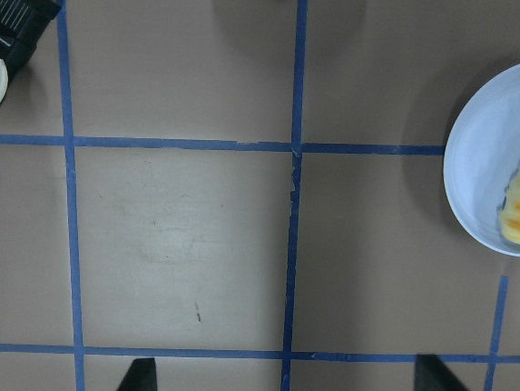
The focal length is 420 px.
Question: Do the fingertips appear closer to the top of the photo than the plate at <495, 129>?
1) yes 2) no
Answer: 2

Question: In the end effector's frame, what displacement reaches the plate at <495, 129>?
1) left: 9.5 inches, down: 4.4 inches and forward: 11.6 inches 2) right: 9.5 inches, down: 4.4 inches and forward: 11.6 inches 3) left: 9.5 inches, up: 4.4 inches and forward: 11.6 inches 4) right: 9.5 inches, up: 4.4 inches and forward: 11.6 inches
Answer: 4

